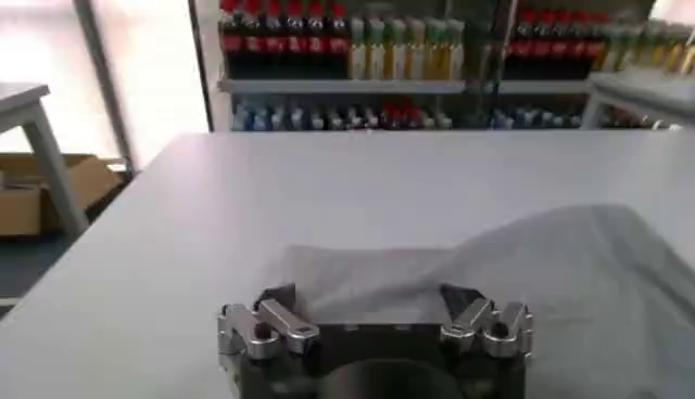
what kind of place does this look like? it looks like a shop or a mock store, with a white table in front of shelves of drinks.
Next, the distance between the spot at pixel [131, 126] and the grey cloth at pixel [542, 282]. No need to be exact. Tell me briefly. Just about 205 cm.
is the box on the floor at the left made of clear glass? no, it looks like a brown cardboard box.
is the spot at pixel [108, 183] nearer to camera compared to the spot at pixel [566, 142] Nope.
Of the two, the grey cloth at pixel [542, 282] and the spot at pixel [640, 104], which one is farther back? Tell me briefly. the spot at pixel [640, 104]
Give me the depth of the spot at pixel [263, 196]. No need to be exact. Tell me briefly. The spot at pixel [263, 196] sits about 41 cm away.
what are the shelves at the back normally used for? they're for storing and displaying things, like the bottles on them here.
